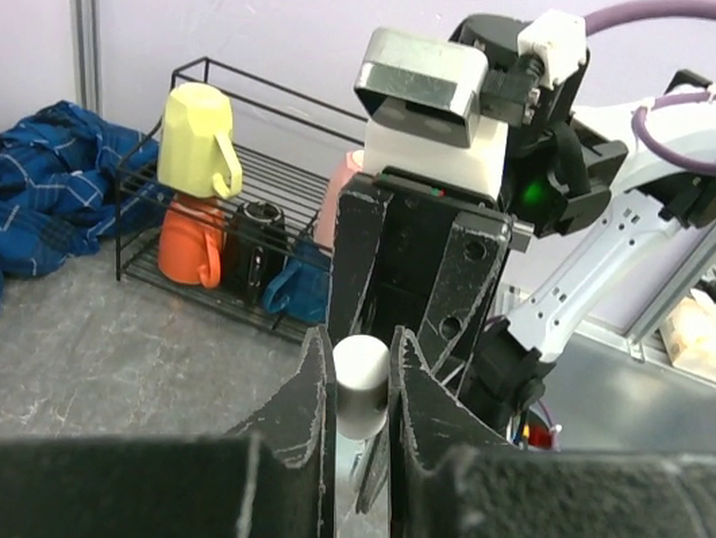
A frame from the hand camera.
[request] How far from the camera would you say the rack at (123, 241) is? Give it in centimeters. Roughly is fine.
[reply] Roughly 73 centimeters.
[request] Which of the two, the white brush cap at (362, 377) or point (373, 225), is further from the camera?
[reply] The more distant is point (373, 225).
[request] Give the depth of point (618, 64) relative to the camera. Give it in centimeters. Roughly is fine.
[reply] Around 69 centimeters.
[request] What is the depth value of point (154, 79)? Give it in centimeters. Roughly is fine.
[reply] About 88 centimeters from the camera.
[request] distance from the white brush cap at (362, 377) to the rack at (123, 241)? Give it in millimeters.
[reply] 709 millimeters or so.
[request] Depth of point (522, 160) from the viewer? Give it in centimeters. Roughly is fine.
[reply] It's roughly 31 centimeters from the lens.
